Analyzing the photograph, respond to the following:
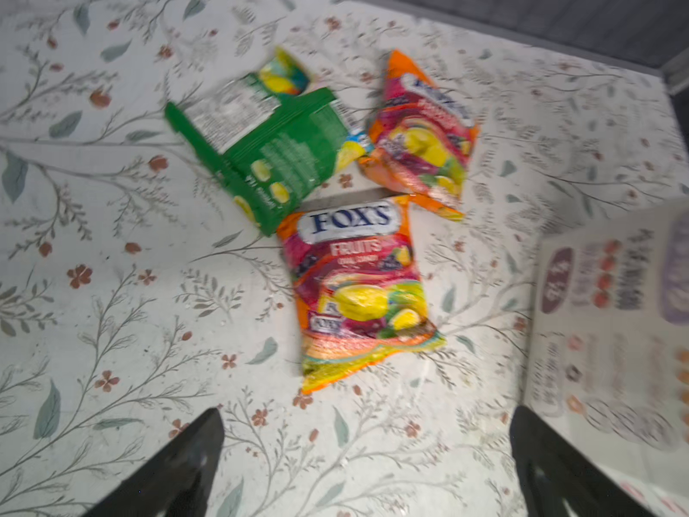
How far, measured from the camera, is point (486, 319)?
30.4cm

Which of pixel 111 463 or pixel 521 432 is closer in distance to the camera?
pixel 521 432

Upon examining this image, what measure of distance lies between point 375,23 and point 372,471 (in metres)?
0.467

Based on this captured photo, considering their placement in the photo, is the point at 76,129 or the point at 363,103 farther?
the point at 363,103

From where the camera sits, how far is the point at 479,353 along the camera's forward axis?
0.294 m

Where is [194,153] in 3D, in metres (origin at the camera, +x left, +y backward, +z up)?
(0.139, -0.283, 0.092)

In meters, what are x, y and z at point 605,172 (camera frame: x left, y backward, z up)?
(-0.384, -0.398, 0.119)

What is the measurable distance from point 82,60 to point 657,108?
2.629ft

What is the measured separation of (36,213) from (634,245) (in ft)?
1.589

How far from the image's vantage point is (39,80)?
0.270m

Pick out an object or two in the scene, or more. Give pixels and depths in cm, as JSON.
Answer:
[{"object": "green packet", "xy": [265, 152], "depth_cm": 26.3}]

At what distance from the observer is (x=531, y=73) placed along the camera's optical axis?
0.412 metres

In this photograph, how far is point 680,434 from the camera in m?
0.166

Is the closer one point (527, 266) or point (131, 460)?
point (131, 460)

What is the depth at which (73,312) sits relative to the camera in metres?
0.236

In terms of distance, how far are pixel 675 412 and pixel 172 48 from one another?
0.497 m

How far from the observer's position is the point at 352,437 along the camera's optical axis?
25.2 centimetres

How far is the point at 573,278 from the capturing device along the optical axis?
10.54 inches
